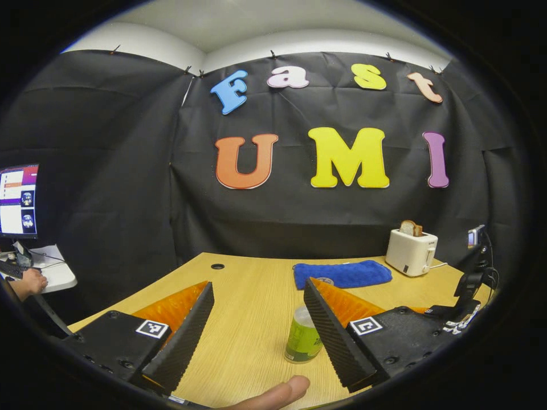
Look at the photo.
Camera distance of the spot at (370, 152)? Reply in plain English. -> The distance from the camera to the spot at (370, 152) is 62.5 cm.
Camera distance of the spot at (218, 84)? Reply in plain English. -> The distance from the camera to the spot at (218, 84) is 78.8 cm.
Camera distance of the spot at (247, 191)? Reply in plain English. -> The distance from the camera to the spot at (247, 191) is 72.5 cm.
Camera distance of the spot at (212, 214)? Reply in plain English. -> The distance from the camera to the spot at (212, 214) is 74.8 cm.
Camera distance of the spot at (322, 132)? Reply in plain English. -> The distance from the camera to the spot at (322, 132) is 66.2 cm.
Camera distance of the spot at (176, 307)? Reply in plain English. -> The distance from the camera to the spot at (176, 307) is 8.9 cm.
